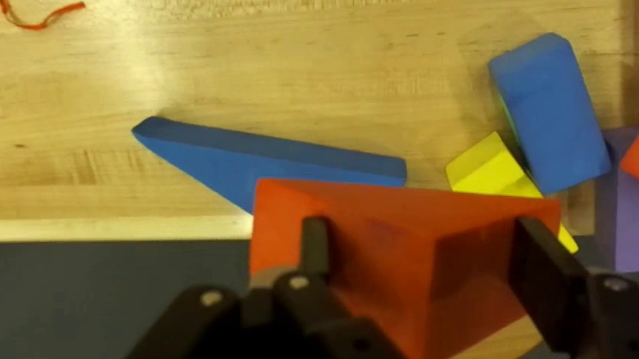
pixel (23,294) rearward offset from pixel (423,112): 130.2 centimeters
camera depth of pixel (569,86): 27.3 centimeters
the block near (379,225) z-depth: 14.3 centimeters
estimated 3D distance, the block near (379,225) to pixel (95,198): 29.7 centimeters
depth to pixel (295,220): 16.8 centimeters
pixel (443,243) distance from lens: 13.6 centimeters
